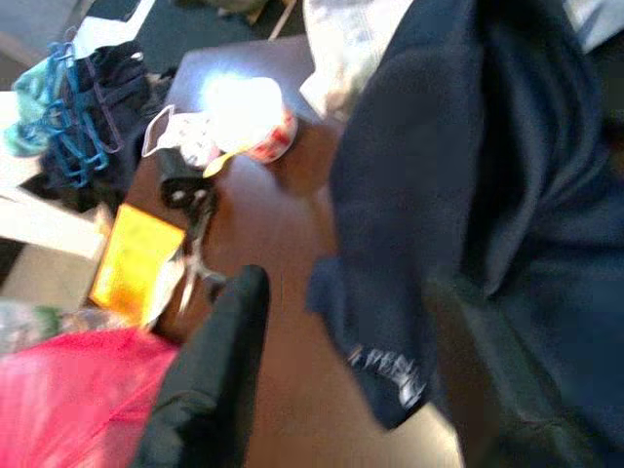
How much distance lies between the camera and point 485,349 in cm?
7.2

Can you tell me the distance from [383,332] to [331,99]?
16.0 centimetres

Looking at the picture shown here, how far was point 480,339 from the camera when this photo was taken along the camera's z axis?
0.074 m

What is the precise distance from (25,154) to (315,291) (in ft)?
3.010

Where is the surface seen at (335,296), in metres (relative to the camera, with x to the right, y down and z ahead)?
(0.016, 0.047, 0.299)

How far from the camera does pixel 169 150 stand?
1.525ft

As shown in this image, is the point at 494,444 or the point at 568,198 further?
the point at 568,198

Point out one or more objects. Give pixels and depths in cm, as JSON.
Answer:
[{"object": "cloth", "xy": [390, 331], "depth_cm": 25.5}]

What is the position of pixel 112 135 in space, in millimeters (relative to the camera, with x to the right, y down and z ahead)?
(-437, -214, 861)

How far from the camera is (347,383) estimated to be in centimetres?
27.8

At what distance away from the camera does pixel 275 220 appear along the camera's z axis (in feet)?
1.239

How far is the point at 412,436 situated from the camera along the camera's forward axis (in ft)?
0.804

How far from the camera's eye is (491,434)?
0.066m

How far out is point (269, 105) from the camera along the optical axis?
14.50 inches

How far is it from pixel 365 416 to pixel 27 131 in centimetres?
99.4

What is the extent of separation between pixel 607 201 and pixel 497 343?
0.553 feet

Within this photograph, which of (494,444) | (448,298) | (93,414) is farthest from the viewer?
(93,414)

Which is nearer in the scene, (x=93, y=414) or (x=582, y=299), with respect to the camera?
(x=582, y=299)
